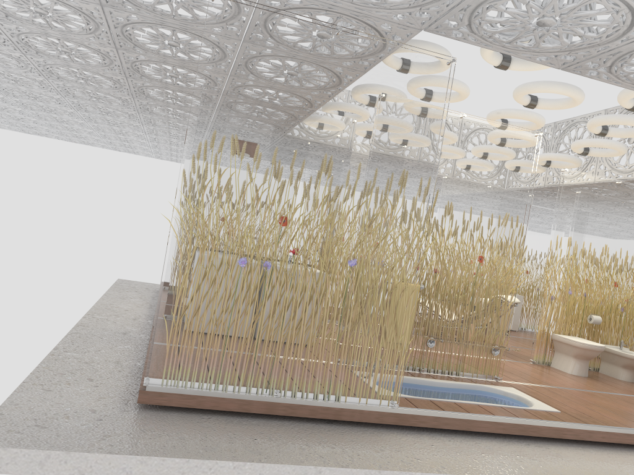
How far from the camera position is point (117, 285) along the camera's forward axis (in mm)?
9216

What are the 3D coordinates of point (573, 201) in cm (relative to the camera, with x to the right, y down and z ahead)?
(338, -47, 725)

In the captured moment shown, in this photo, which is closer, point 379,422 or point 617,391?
point 379,422

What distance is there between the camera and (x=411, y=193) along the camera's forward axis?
397 cm

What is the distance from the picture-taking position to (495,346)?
211 inches

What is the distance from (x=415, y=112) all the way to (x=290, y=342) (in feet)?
6.12

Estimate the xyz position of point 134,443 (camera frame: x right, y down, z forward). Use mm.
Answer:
(-1014, 1145, 3043)

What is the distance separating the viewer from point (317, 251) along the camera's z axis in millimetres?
3808

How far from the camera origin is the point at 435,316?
214 inches

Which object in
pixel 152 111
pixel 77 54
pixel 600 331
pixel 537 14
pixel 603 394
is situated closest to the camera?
pixel 537 14

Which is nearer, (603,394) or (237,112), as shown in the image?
(237,112)

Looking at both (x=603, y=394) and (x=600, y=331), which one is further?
(x=600, y=331)

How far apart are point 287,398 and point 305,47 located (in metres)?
2.42

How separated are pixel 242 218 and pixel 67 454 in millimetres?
1697

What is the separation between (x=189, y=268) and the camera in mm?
3593

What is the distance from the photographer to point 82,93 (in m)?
8.56

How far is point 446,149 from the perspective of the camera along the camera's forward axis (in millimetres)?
5394

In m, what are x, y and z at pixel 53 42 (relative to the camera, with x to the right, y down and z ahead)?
(-2.91, -2.15, 6.06)

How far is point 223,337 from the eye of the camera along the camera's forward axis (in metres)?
3.66

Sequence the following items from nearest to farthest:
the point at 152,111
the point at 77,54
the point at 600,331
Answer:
the point at 77,54 < the point at 600,331 < the point at 152,111

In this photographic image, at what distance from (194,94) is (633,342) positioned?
6.95 meters

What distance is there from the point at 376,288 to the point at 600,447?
2385 millimetres

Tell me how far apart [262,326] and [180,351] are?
1.84 feet
